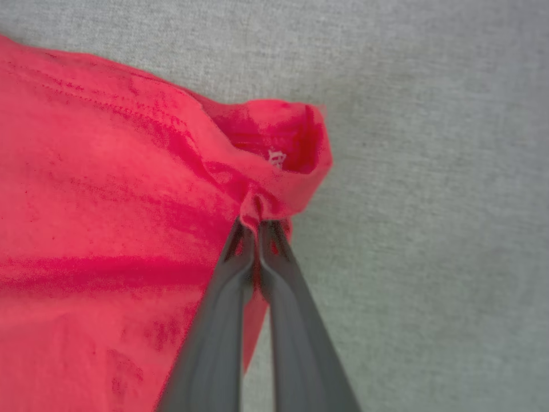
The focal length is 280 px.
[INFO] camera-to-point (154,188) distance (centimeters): 12
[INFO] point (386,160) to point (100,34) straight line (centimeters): 14
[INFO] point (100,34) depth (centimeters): 12
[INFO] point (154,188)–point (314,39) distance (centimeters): 10
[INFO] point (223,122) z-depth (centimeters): 12
